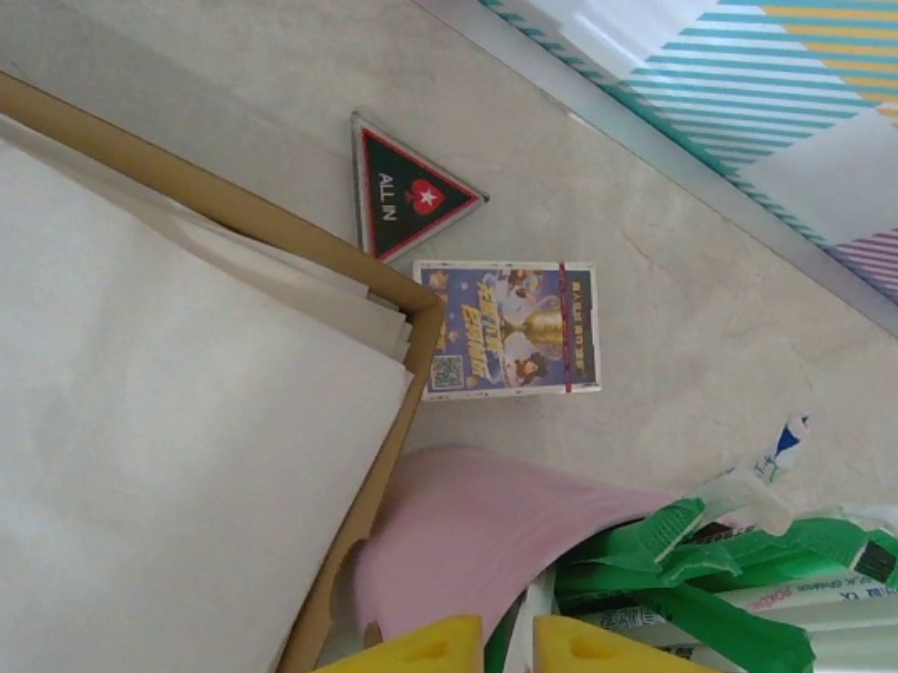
If the triangular sticker were picked up and set down at the napkin box at [147, 419], it would have traveled across the image to the left.
The vertical direction in the image that takes the gripper away from the triangular sticker is down.
In the image, the card is, relative to the napkin box at [147, 419], on the right.
Toward the card, the triangular sticker must move in the image in this vertical direction: down.
